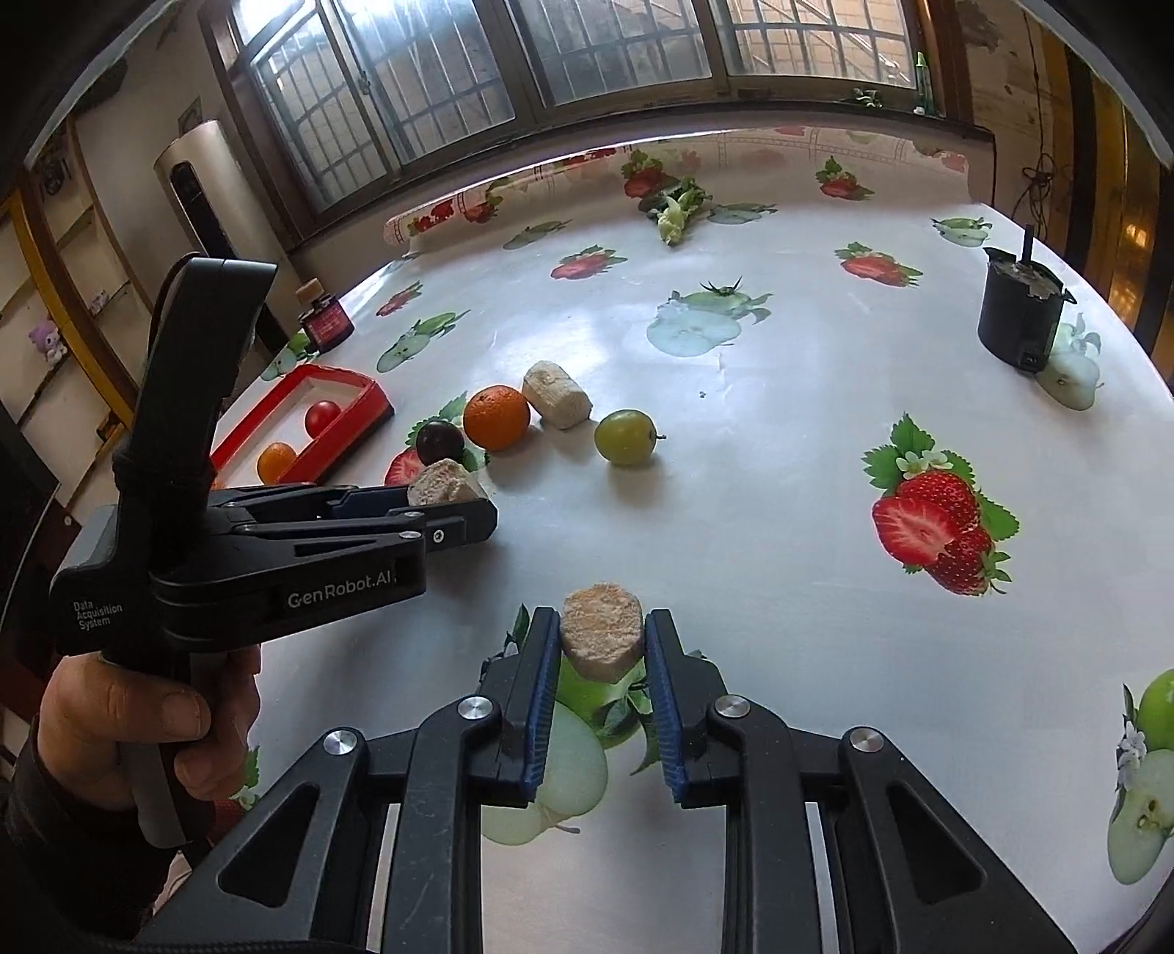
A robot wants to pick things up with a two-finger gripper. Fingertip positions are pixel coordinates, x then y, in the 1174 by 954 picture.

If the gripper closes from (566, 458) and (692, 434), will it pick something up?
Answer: Yes

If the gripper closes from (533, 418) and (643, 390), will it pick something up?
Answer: No

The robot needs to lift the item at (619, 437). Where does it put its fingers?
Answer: [[554, 456], [707, 437]]

